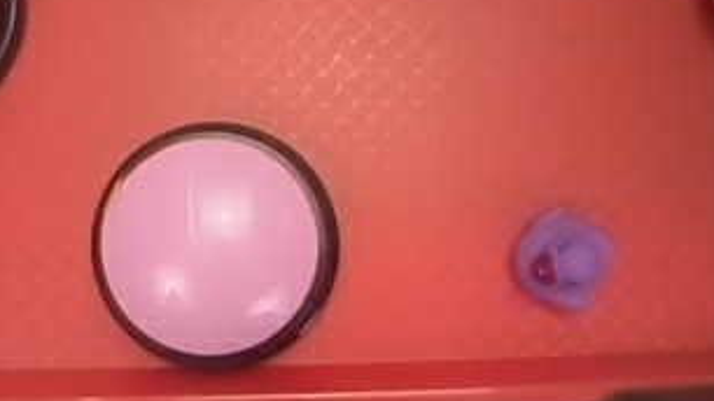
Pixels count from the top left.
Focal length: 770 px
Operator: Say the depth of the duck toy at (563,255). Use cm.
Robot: 26.8 centimeters
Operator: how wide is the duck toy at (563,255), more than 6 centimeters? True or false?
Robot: False
